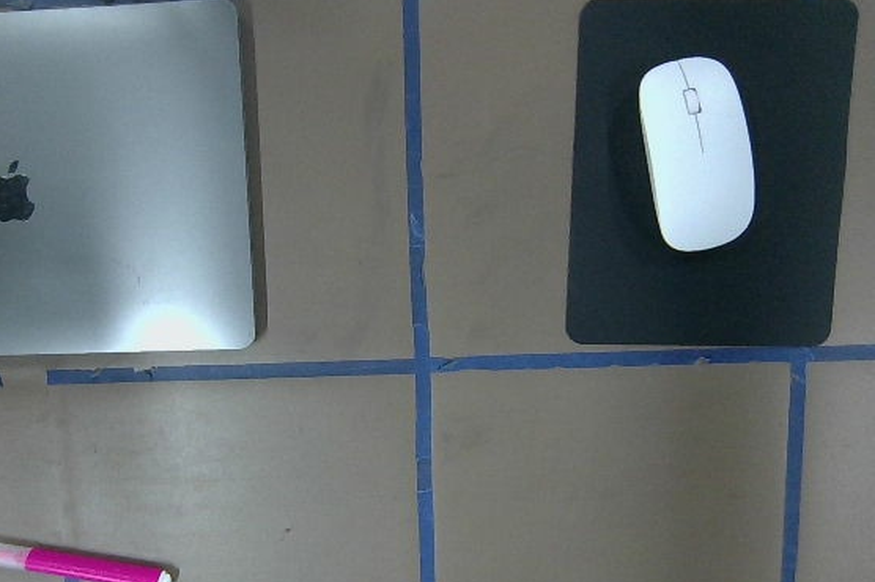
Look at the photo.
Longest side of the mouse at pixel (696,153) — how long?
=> Approx. 4 inches
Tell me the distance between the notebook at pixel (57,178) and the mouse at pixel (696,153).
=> Approx. 15 inches
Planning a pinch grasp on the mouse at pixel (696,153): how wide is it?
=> Approx. 2 inches
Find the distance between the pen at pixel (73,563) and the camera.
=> Approx. 20 inches
